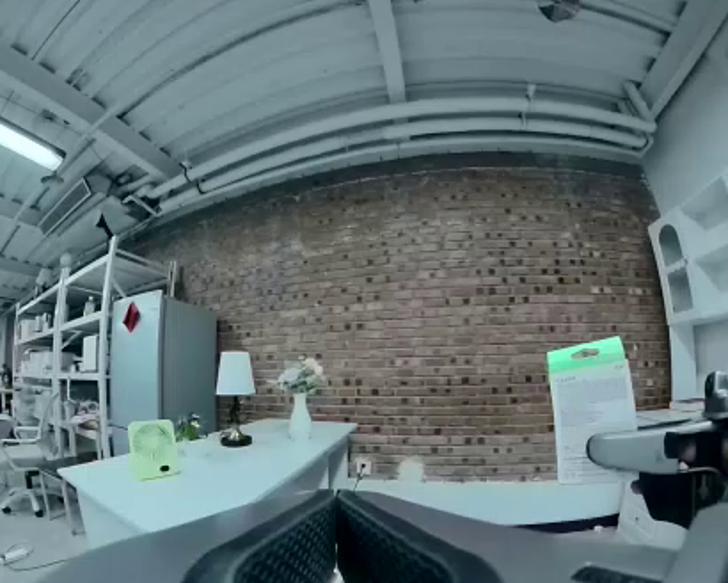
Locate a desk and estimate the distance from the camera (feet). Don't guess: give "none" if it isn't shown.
x=205, y=484, 1.6ft

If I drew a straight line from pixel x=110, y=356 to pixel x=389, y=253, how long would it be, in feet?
6.5ft

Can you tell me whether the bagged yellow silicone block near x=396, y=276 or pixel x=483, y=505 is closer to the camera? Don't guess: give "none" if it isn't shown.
none

